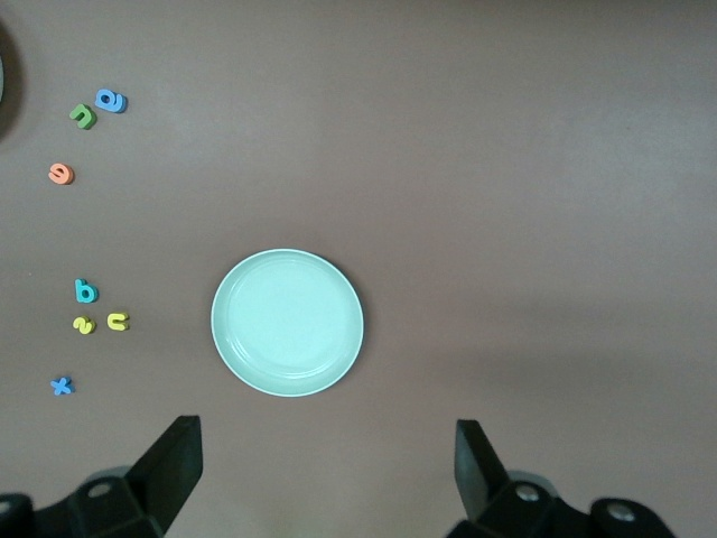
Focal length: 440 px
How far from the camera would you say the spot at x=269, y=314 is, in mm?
579 mm
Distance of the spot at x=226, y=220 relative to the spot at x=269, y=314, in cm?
13.6 cm
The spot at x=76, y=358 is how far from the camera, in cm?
60.9 cm
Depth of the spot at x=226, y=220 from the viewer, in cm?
56.6 cm
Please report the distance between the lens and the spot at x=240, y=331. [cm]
58.4 cm
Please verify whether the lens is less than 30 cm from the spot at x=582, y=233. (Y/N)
N
